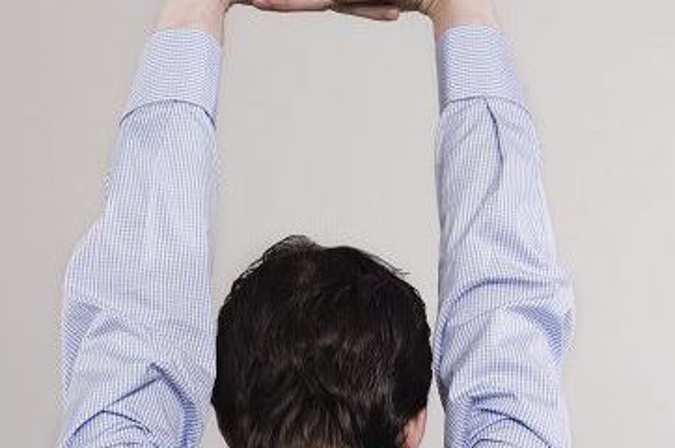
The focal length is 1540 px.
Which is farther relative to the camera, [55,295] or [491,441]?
[55,295]

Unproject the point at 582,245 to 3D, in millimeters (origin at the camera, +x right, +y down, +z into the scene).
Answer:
(693, 61, 4362)

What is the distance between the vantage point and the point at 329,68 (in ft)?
14.5

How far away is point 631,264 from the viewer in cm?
435

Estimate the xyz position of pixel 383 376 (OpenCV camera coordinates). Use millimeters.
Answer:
(30, 98, 992)

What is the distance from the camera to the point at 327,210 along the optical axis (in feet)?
14.3

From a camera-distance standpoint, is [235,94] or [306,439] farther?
[235,94]

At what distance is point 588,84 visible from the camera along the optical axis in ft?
14.5

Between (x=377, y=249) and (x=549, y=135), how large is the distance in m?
0.59

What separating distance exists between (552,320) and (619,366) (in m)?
3.39

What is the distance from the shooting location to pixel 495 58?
1112 mm

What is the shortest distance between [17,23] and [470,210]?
141 inches

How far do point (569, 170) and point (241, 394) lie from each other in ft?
11.4

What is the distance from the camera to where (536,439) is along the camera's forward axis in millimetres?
949

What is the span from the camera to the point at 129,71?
438cm

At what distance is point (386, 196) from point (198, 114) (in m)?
3.33

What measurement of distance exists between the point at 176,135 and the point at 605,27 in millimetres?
3561

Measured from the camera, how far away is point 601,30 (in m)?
4.43

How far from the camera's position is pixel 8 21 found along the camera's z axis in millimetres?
4434

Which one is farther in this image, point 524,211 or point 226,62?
point 226,62

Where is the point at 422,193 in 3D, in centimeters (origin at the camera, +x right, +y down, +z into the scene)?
(24, -9, 435)
